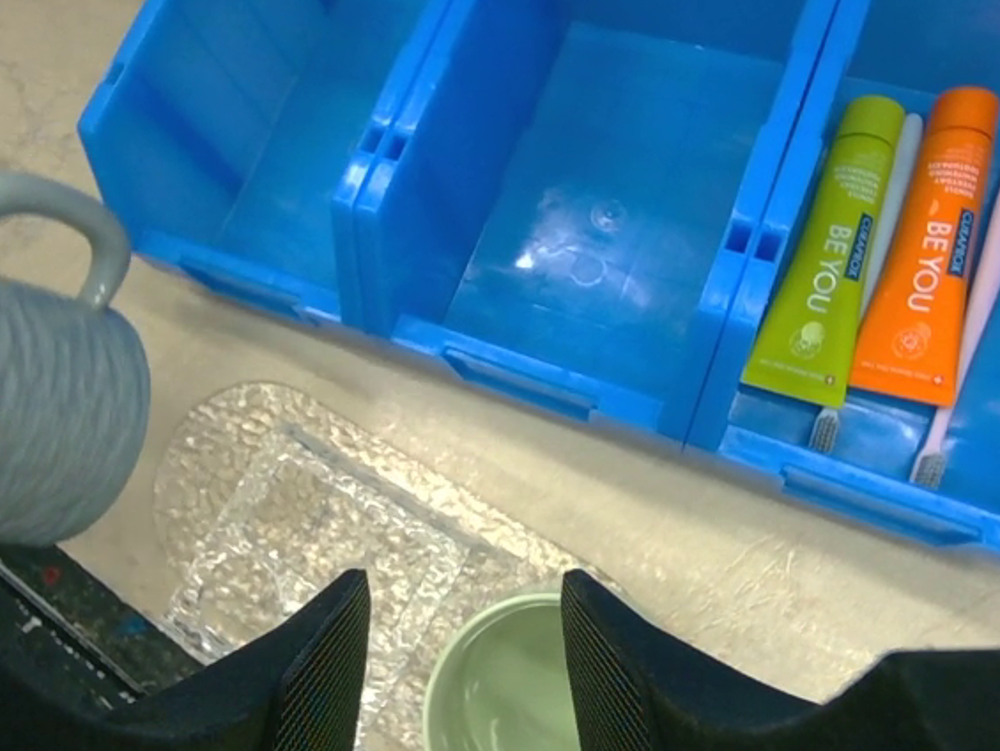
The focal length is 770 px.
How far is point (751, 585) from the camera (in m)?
0.348
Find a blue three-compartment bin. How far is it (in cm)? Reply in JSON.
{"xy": [466, 154], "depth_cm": 37.0}
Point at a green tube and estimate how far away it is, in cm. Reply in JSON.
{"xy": [809, 328], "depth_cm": 35.1}
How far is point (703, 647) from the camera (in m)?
0.346
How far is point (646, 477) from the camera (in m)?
0.370
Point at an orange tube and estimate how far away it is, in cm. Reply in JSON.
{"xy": [914, 319], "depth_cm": 34.4}
